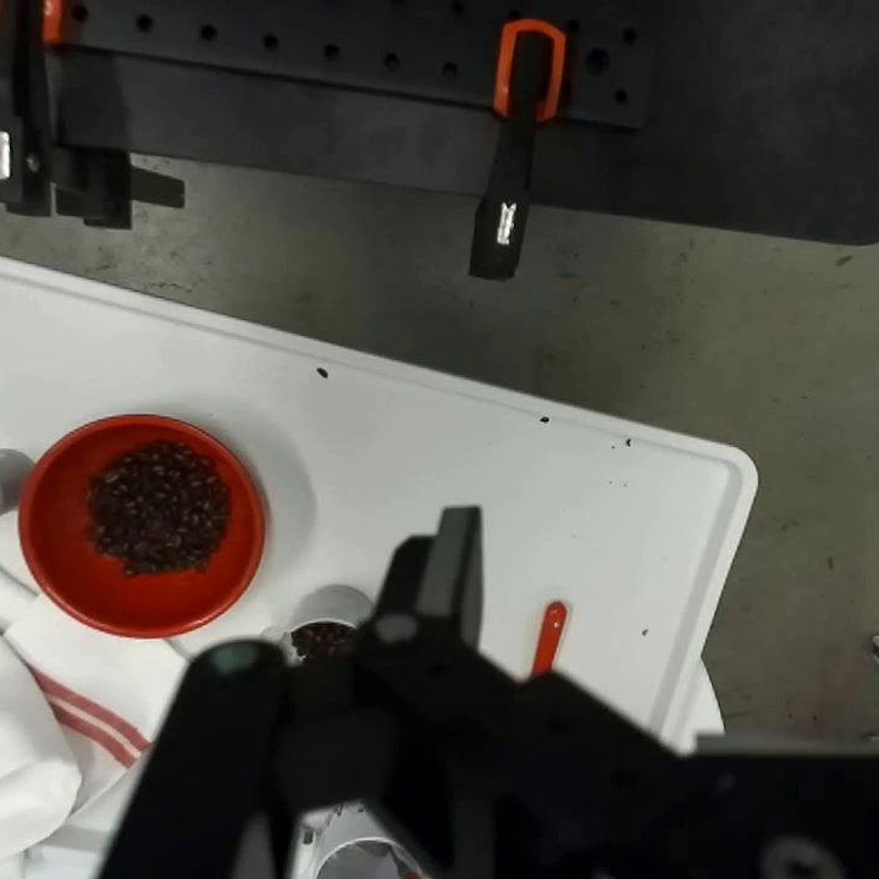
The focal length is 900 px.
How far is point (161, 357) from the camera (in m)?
0.666
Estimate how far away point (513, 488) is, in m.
0.714
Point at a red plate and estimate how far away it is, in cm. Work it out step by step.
Location: (153, 606)
Opposite edges: (141, 415), (141, 636)
Size in pixels = 636 - 415 = 221 px
Actual size ≈ 16.4 cm
Distance from the camera = focal length · actual size / size in pixels = 900 · 16.4 / 221 = 66.8 cm
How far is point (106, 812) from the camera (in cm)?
72.2
